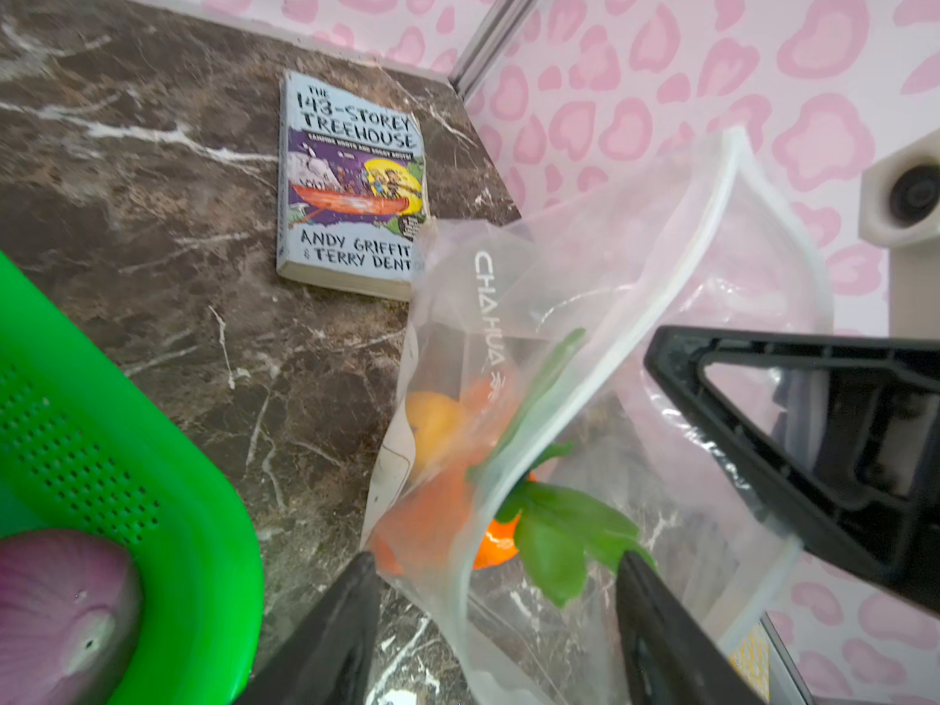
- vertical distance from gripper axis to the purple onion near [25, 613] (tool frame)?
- Down by 49 mm
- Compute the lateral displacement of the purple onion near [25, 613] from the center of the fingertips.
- Left by 156 mm
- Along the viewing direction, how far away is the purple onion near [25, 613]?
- 135 mm
